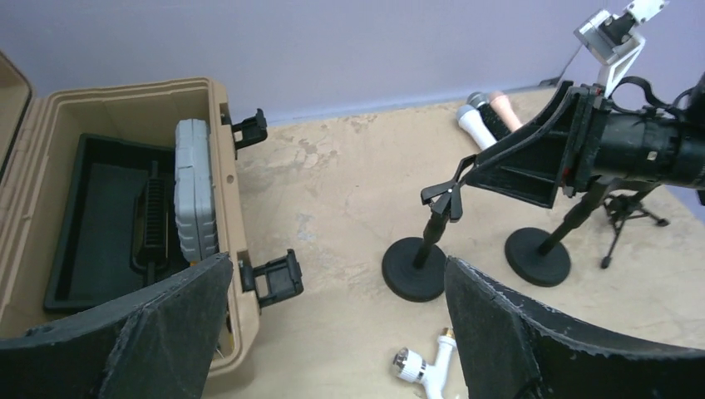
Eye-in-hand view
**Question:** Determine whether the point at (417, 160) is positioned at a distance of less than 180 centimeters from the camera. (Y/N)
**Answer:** Y

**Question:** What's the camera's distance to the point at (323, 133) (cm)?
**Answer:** Estimated at 75.6 centimeters.

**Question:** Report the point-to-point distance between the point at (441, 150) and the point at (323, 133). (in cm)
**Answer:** Just about 25.2 centimeters.

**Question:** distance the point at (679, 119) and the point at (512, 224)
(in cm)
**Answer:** About 38.2 centimeters, straight-line.

